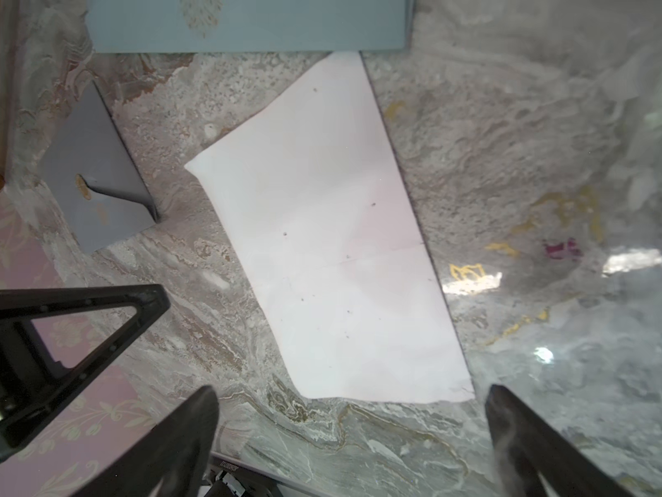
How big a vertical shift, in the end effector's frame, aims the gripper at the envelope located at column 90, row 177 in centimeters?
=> up: 2.1
